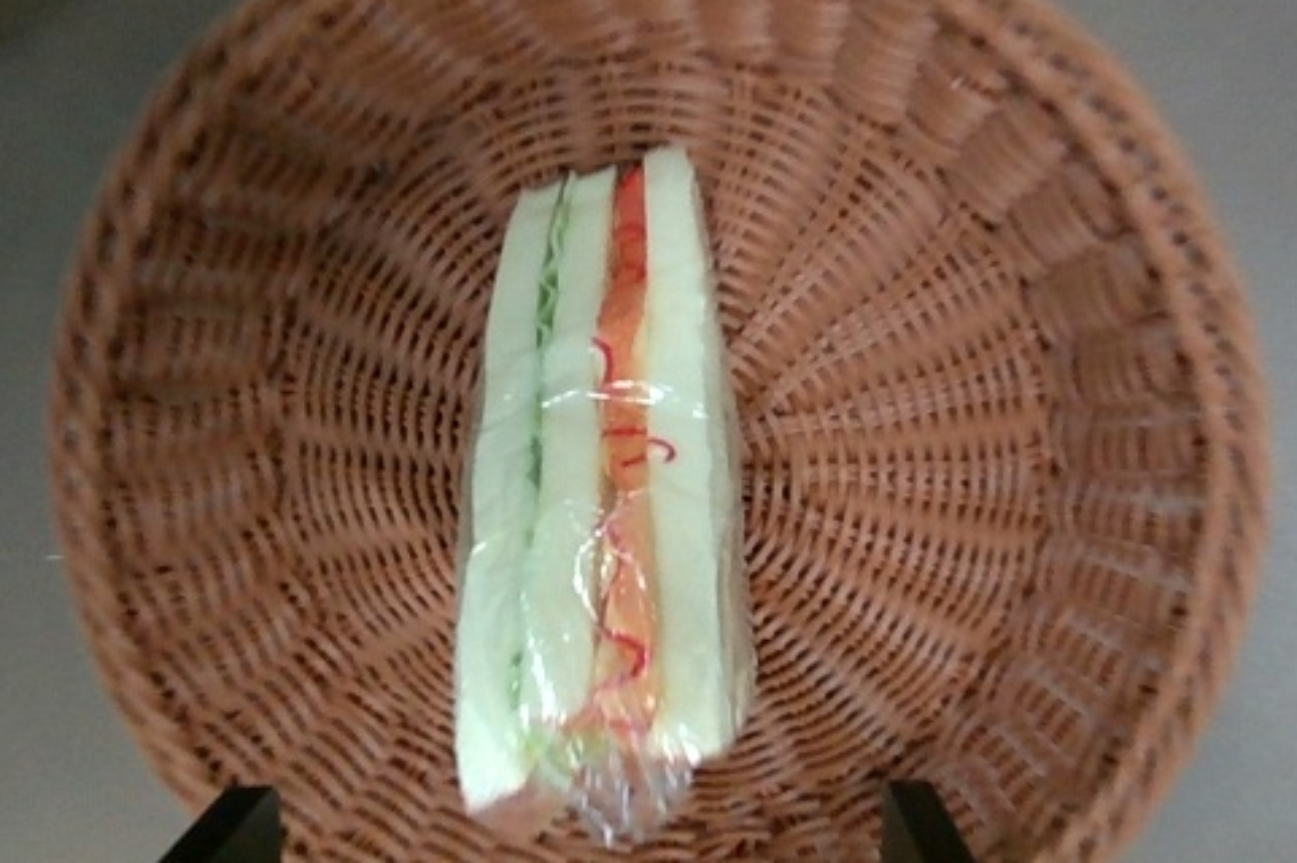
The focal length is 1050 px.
What would a ruler say the plastic-wrapped sandwich at column 599, row 505 is, lengthwise?
around 0.16 metres
Which is nearer to us in this shot, the plastic-wrapped sandwich at column 599, row 505 or the basket at column 988, row 411?
the plastic-wrapped sandwich
Quick one: is the plastic-wrapped sandwich at column 599, row 505 under 0.04 metres wide?
no
If you measured straight from the basket at column 988, row 411 to the plastic-wrapped sandwich at column 599, row 505 with a ruler, what would you get?
around 0.12 metres
